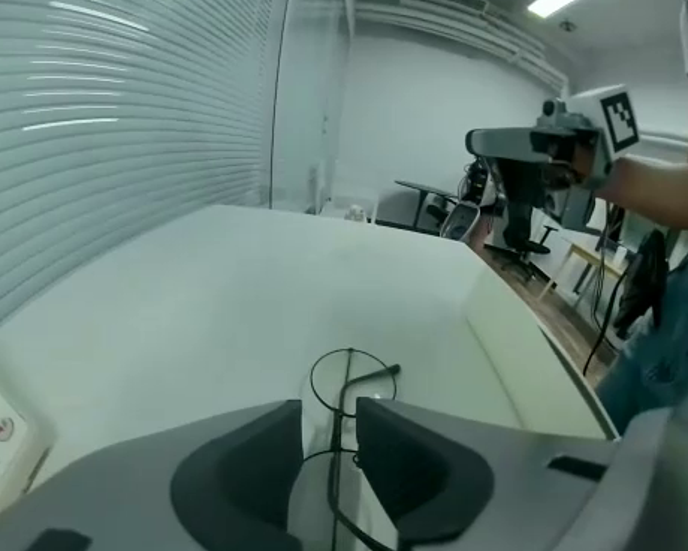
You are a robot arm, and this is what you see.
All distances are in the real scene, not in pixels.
Judging from the image, how far is point 292,289 from point 407,201? Use a full sentence.

Taking depth into account, point 292,289 and point 407,201 are 328.4cm apart.

If I drew a straight line from point 506,169 to point 159,259, how long would it be? Use a full sentence.

From point 506,169 to point 159,259 it is 41.3cm.

what depth is point 407,201 at
Use a full sentence.

The camera's distance to point 407,201 comes out to 316.0cm.

What's the camera's distance to point 350,129? Use a full sentence.

The camera sees point 350,129 at a depth of 273.9cm.

